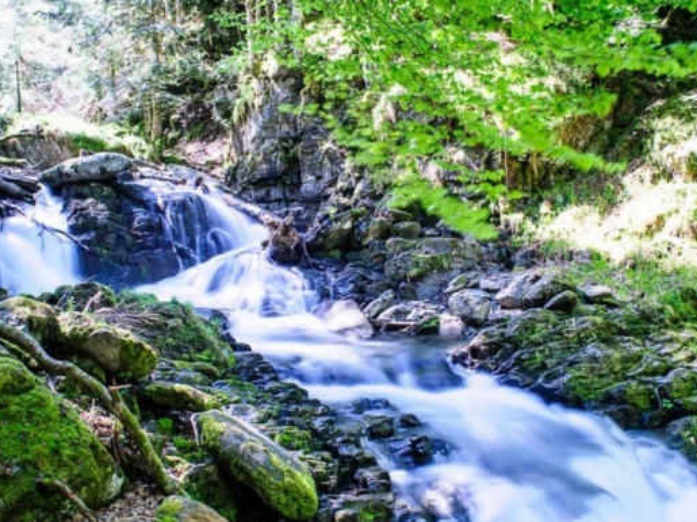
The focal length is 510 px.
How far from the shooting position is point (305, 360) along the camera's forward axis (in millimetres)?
7861

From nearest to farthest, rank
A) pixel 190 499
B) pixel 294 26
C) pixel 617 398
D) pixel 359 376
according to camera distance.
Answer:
pixel 190 499 → pixel 294 26 → pixel 617 398 → pixel 359 376

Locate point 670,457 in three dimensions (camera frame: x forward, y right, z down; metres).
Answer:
(5.34, 3.17, 1.95)

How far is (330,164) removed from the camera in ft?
53.4

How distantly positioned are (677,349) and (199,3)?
2246cm

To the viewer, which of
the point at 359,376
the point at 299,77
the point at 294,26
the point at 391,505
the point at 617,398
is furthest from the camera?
the point at 299,77

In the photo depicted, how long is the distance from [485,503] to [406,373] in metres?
3.00

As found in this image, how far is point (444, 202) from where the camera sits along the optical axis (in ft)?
8.70

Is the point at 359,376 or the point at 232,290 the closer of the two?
the point at 359,376

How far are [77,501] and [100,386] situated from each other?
0.79m

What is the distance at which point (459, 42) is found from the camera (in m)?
4.23

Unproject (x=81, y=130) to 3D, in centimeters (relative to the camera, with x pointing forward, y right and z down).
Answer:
(1730, -946, -463)

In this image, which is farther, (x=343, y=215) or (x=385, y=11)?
(x=343, y=215)

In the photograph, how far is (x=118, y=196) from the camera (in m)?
13.2

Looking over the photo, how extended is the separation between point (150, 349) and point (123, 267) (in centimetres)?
822

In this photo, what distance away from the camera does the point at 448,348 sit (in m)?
8.50

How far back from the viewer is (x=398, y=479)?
4639 mm

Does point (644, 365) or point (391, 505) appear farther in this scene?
point (644, 365)

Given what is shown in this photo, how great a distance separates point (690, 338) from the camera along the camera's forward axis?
7170 mm

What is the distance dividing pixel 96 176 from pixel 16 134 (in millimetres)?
3174

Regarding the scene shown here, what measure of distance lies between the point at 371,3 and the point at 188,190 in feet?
40.2

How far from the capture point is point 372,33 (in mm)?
4102

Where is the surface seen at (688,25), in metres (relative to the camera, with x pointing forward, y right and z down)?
(13.20, 8.23, -5.76)
